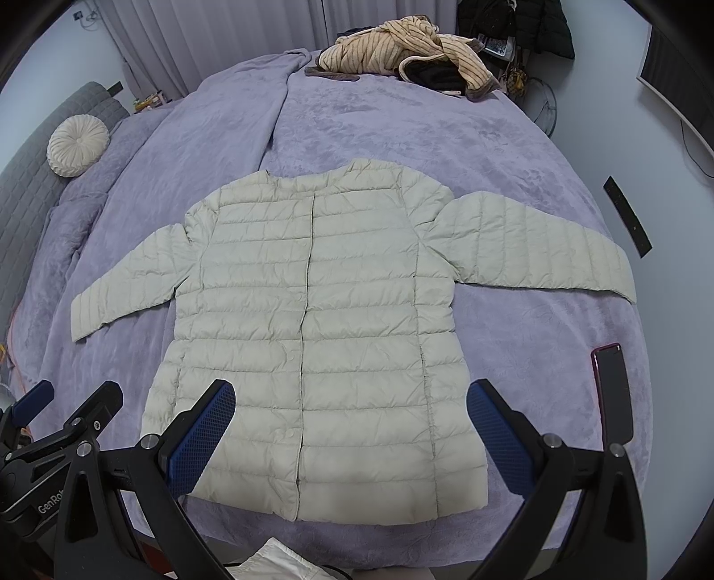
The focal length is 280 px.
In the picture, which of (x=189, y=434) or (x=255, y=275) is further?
(x=255, y=275)

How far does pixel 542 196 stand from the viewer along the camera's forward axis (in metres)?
0.399

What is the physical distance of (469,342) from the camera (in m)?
0.329

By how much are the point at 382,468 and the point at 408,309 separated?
19.1cm

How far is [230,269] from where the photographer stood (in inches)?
15.24

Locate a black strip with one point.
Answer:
(627, 217)

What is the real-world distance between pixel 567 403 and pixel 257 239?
52.4 cm

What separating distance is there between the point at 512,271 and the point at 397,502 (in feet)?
1.112

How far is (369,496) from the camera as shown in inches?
9.16

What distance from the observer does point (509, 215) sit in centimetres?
36.8

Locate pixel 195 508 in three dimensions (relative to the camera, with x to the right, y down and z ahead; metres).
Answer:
(-0.218, 0.290, 0.254)

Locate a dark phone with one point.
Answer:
(612, 393)

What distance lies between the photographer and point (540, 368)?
0.960 feet

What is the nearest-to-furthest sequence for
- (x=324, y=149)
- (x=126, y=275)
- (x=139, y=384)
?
(x=139, y=384), (x=126, y=275), (x=324, y=149)

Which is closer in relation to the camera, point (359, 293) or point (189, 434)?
point (189, 434)

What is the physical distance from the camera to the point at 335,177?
17.73 inches

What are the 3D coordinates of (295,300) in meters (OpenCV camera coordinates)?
(-0.074, -0.003, 0.362)

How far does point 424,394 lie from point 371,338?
0.298 ft

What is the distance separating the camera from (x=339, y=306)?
13.83 inches
